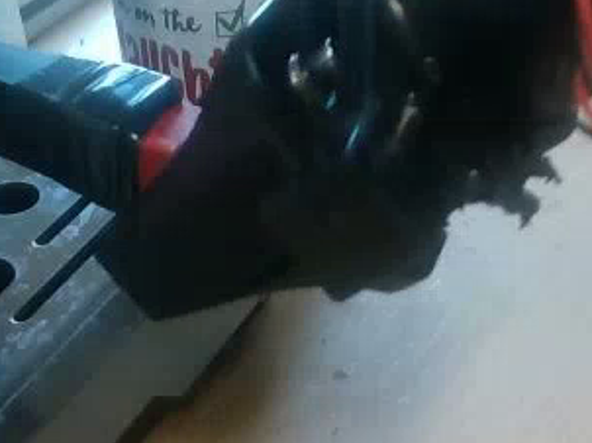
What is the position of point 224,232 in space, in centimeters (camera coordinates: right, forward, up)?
(-1.5, 25.6, -0.2)

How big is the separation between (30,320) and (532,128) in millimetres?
188

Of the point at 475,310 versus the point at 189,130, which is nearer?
the point at 189,130

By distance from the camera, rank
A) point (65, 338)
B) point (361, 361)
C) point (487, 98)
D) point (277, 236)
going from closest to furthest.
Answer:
point (487, 98) → point (277, 236) → point (65, 338) → point (361, 361)

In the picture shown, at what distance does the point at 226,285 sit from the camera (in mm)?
266

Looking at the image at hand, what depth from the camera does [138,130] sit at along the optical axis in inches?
10.19

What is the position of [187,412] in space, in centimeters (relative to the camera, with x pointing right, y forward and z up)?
(-3.7, 40.5, -6.5)

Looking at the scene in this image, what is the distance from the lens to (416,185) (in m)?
0.226

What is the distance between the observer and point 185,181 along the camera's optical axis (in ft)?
0.829

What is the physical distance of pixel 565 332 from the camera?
43.1 centimetres

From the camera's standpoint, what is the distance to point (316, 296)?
0.452 metres

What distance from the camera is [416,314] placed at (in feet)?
1.449

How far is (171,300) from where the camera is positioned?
27.8 centimetres

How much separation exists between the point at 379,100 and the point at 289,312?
233 mm

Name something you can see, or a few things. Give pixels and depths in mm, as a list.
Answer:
- wooden tabletop [540, 420]: 396 mm

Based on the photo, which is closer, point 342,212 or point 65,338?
point 342,212

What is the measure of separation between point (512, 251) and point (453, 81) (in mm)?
259

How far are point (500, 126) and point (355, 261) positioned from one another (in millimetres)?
39
